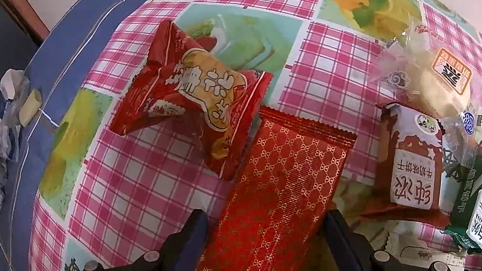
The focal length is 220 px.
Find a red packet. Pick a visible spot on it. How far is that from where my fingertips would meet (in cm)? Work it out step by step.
Where the fingertips would meet: pixel (263, 214), depth ≈ 13.1 cm
Red packet: pixel (248, 268), depth ≈ 10.4 cm
Forward = object depth − fingertip depth = 10.4 − 13.1 = -2.7 cm
Right of the fingertips ≈ -0.8 cm
Down from the fingertips ≈ 2.3 cm
Straight-line distance = √(forward² + right² + down²) = √((-2.7)² + (-0.8)² + 2.3²) = 3.6 cm
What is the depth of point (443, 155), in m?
0.128
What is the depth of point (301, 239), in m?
0.107
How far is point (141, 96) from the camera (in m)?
0.095
